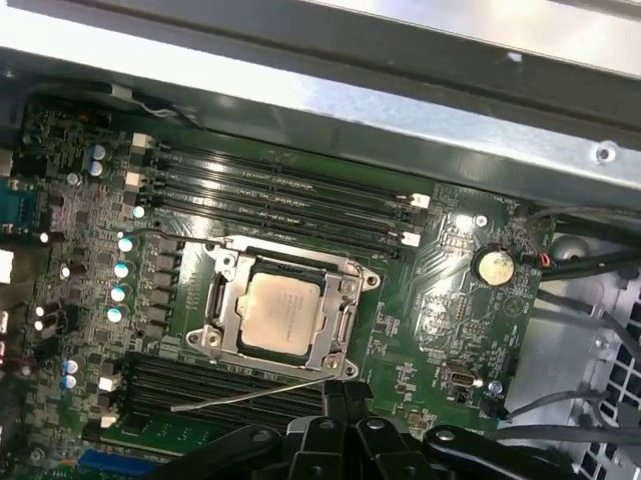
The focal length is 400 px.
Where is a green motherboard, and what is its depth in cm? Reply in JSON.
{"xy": [136, 200], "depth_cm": 20.7}
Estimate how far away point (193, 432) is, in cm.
22.8
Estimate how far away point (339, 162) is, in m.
0.223
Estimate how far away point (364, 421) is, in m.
0.116
